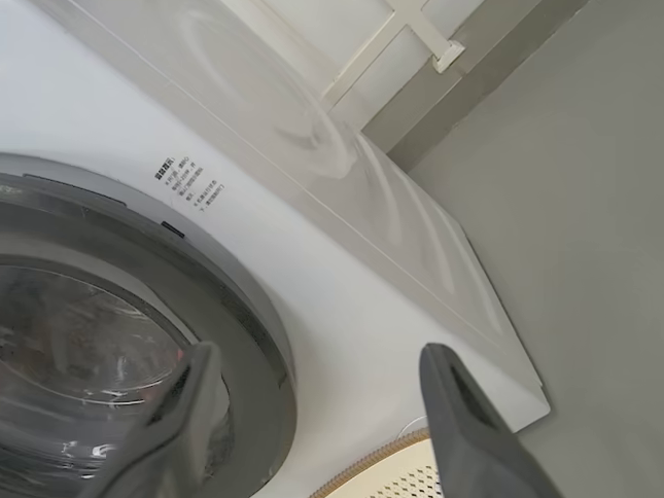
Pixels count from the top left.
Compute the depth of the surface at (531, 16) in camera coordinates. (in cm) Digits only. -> 114.2
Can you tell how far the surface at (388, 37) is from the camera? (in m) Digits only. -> 1.267
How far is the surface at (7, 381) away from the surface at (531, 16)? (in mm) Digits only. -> 1175
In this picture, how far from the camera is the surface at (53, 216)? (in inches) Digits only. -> 14.0
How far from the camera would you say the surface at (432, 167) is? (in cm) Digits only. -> 122.7
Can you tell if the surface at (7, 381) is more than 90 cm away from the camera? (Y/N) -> N.
